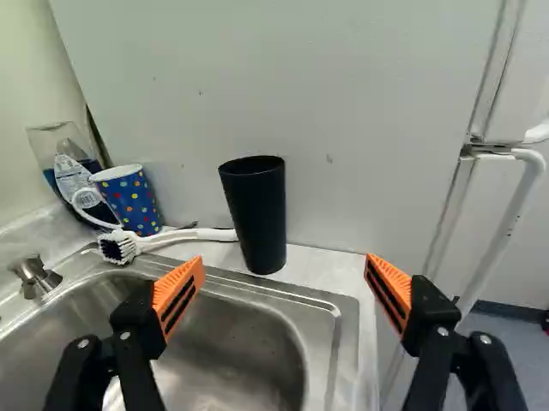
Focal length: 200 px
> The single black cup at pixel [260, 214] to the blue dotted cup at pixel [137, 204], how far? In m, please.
0.292 m
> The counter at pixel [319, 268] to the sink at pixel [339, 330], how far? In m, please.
0.101 m
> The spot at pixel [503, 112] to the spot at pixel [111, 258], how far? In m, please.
0.603 m
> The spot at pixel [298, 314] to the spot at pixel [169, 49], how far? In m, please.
0.422 m
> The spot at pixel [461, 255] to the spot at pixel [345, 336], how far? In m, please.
0.222 m
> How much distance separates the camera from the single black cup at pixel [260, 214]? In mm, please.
273 mm
